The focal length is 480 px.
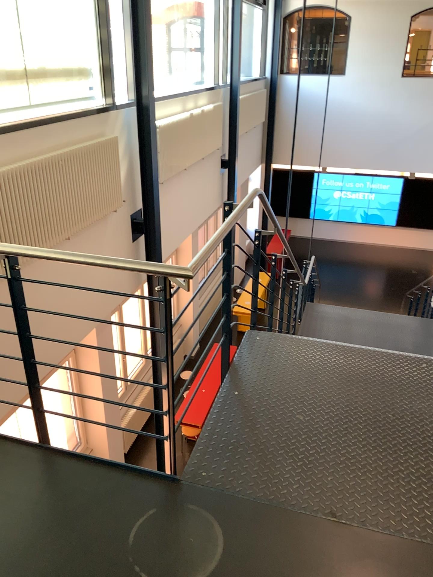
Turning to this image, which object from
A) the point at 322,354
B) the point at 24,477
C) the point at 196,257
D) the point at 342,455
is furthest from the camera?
the point at 322,354

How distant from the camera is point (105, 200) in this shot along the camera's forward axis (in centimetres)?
481

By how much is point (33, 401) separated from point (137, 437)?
0.52 meters

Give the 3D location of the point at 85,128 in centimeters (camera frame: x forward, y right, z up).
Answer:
(451, -122, 145)

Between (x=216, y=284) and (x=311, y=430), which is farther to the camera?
(x=216, y=284)

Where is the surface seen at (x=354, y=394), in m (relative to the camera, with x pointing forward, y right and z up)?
(2.56, 0.74, -0.60)

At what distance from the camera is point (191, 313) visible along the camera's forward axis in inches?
83.4

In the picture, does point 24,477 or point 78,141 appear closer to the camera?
point 24,477

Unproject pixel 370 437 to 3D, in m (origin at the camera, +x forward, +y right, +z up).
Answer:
(2.26, 0.73, -0.73)

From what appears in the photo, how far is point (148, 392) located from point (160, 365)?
0.80 feet

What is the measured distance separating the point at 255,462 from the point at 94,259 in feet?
3.77

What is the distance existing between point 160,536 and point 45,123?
3374mm

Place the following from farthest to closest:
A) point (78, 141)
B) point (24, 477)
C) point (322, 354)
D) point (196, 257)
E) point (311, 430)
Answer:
point (78, 141) > point (322, 354) > point (311, 430) > point (24, 477) > point (196, 257)

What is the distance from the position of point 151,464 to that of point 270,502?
20.9 inches

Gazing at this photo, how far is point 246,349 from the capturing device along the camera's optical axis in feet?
9.63

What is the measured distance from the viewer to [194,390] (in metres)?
2.31

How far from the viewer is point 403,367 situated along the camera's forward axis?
279 cm

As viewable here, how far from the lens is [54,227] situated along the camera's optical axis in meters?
4.02

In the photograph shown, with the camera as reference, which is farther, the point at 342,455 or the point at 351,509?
the point at 342,455

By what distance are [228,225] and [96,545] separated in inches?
55.1

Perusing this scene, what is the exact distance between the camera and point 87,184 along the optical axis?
4.48 meters

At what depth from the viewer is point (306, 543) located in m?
1.77

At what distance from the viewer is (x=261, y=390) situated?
2586mm
